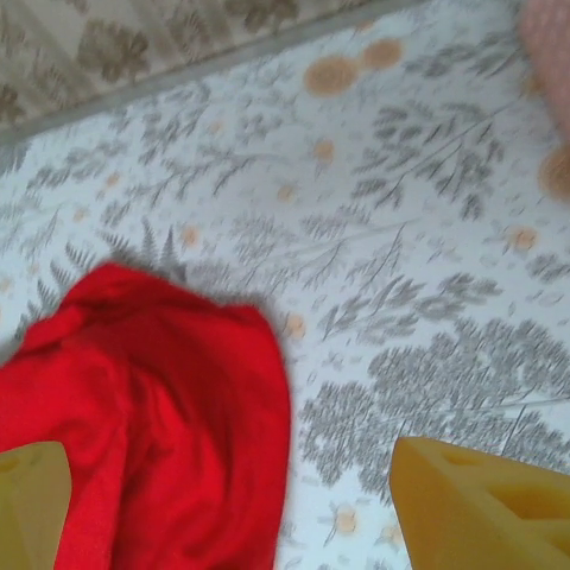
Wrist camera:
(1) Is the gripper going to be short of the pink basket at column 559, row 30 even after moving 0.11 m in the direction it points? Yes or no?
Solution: Yes.
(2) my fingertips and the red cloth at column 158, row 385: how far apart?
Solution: Roughly 0.17 m.
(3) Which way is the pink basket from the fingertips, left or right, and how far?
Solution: Right: 0.19 m.
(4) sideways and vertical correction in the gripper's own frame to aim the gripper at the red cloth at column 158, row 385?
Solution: Left: 0.04 m, then down: 0.09 m.
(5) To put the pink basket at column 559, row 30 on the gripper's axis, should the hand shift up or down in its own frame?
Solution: Up.
